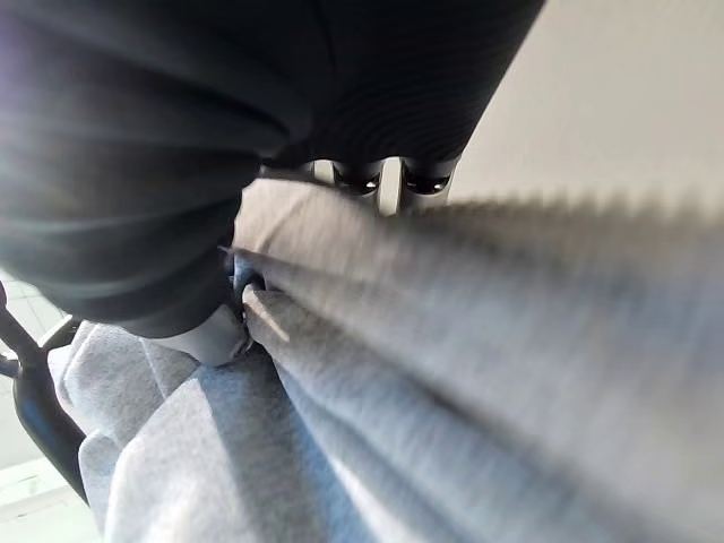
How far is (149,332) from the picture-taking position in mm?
92

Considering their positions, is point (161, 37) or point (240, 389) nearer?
point (161, 37)

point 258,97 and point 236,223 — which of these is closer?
point 258,97

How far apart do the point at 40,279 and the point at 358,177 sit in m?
0.086

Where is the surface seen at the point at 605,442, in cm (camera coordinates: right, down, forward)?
(4.8, 2.8, 6.6)

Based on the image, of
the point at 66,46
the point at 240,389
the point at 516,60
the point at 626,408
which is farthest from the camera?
the point at 516,60

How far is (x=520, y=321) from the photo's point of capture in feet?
0.290

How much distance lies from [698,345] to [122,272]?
11.6cm

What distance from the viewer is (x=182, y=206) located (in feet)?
0.216

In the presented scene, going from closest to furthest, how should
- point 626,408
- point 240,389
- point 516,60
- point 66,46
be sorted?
point 66,46 → point 626,408 → point 240,389 → point 516,60

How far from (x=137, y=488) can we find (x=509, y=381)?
0.099 m

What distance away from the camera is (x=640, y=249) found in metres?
0.081

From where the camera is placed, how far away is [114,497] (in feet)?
0.323

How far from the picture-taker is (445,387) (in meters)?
0.088

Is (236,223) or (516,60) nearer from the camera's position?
(236,223)

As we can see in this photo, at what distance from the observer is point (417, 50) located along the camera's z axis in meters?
0.060

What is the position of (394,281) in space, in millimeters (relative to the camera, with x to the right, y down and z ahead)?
(15, -2, 106)

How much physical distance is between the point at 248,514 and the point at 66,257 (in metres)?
0.067

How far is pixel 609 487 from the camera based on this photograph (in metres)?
0.062

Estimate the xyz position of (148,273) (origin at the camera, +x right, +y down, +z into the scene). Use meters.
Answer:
(-0.041, -0.003, 0.074)

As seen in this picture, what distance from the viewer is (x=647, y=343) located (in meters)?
0.073

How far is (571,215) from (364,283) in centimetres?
5.8
